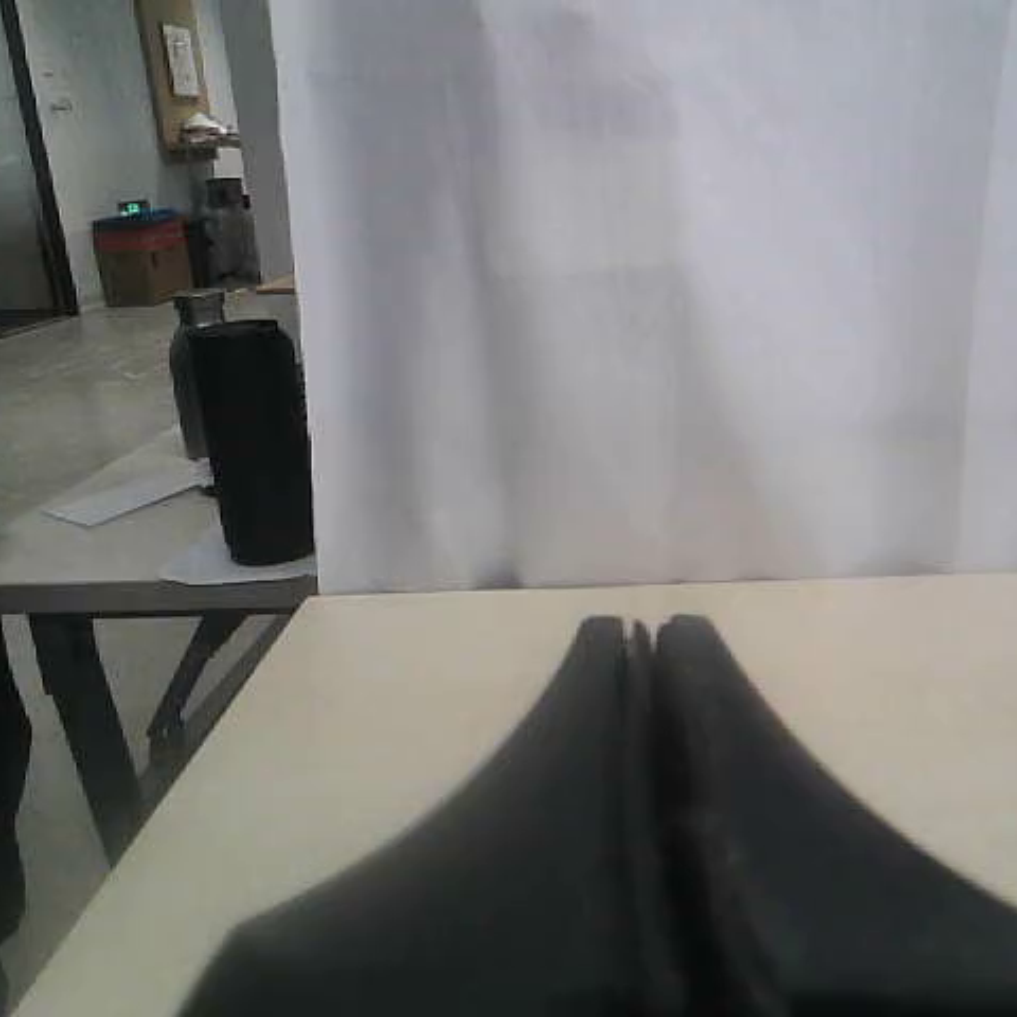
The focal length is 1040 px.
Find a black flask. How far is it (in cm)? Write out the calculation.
Location: (257, 435)
Endpoints: (237, 320), (268, 564)
Size in the image = √((268 - 237)² + (564 - 320)²) = 246 px
Actual size ≈ 18.7 cm
Distance from the camera = focal length · actual size / size in the image = 1040 · 18.7 / 246 = 79.1 cm
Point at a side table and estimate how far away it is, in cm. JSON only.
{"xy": [113, 560], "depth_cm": 84.0}
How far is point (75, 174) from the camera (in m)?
4.274
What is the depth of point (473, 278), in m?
0.662
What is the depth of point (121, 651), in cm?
101.6
